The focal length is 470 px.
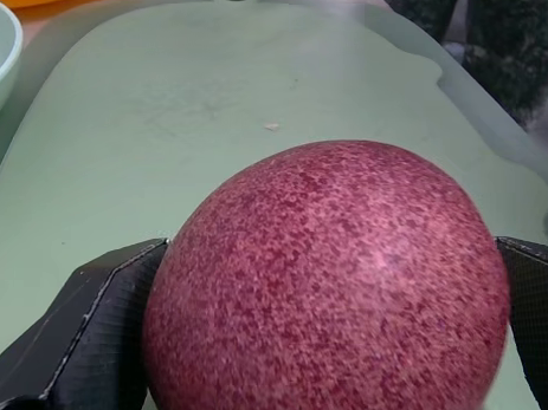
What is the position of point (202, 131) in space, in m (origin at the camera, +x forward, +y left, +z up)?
(0.172, 0.026, 0.027)

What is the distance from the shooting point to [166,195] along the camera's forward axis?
0.471ft

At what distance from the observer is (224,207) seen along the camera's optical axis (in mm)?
75

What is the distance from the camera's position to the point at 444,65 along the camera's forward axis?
0.23m

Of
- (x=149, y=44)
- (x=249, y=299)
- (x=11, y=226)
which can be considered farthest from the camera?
(x=149, y=44)

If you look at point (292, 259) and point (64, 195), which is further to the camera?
point (64, 195)

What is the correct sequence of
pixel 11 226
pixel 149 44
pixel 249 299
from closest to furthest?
1. pixel 249 299
2. pixel 11 226
3. pixel 149 44

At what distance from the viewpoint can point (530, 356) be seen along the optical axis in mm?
82

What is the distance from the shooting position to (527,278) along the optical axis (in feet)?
0.27

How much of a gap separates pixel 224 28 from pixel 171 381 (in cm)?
21.8

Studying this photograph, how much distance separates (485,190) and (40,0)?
0.25 metres

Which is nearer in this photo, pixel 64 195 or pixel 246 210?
pixel 246 210

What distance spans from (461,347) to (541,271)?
0.091ft

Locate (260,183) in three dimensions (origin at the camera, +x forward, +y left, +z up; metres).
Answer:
(0.076, 0.002, 0.003)

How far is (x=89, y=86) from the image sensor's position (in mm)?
194

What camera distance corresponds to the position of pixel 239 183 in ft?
0.26

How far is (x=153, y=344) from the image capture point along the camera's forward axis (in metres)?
0.07

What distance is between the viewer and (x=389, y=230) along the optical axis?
0.220ft

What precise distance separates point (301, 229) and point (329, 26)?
0.717ft

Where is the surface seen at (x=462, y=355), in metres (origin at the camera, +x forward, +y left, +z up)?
(0.063, -0.026, -0.021)

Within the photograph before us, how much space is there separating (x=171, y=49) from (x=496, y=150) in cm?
15.3

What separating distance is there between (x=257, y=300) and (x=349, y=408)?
0.059ft

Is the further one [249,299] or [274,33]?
[274,33]
